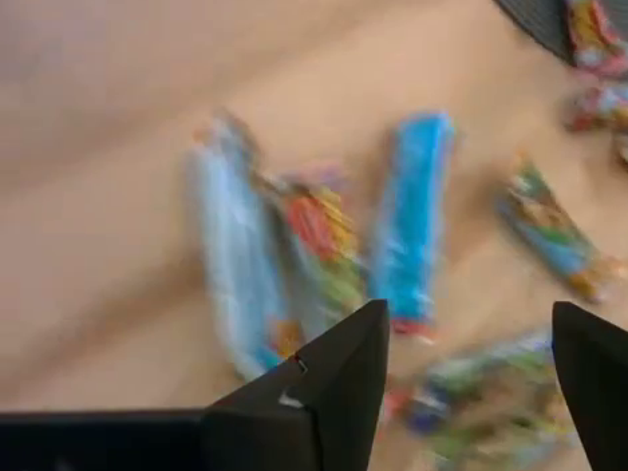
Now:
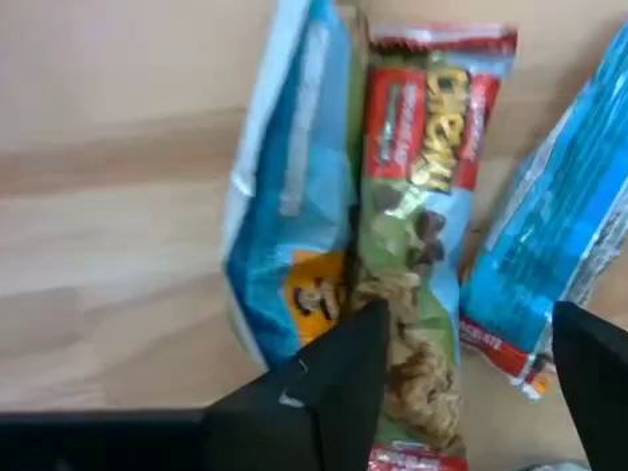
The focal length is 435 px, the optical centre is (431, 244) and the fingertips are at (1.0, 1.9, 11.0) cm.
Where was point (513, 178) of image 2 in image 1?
[372, 227]
